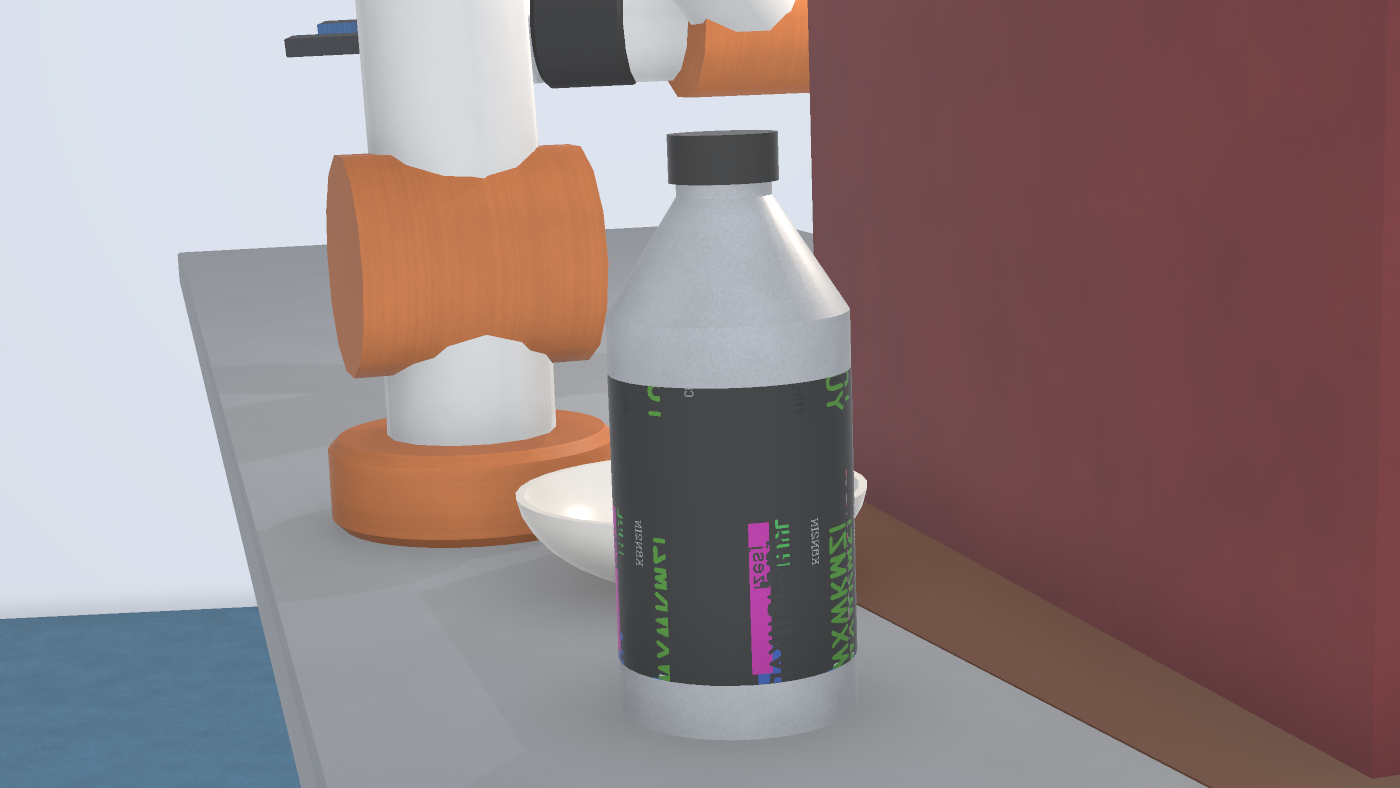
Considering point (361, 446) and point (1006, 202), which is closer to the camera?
point (1006, 202)

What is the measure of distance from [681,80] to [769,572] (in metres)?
0.618

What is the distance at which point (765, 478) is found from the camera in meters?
0.553

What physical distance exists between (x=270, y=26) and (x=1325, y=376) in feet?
10.830

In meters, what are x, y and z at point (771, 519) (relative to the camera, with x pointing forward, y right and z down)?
(0.555, 0.019, 0.033)

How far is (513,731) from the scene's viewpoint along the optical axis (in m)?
0.577

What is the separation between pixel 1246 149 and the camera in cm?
55.1

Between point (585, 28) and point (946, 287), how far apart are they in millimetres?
435

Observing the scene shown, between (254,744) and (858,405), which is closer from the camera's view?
(858,405)

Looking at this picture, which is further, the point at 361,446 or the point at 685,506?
the point at 361,446

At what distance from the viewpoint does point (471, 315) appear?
2.597 feet

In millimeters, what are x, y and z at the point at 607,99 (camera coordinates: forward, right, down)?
(3700, -161, -513)

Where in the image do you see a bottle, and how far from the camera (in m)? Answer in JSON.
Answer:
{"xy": [732, 461], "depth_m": 0.552}

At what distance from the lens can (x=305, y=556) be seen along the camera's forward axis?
78.7cm

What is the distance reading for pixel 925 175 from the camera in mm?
760

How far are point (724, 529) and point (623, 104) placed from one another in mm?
3198

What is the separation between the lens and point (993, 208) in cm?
70.6

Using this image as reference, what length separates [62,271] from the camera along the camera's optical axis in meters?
3.683
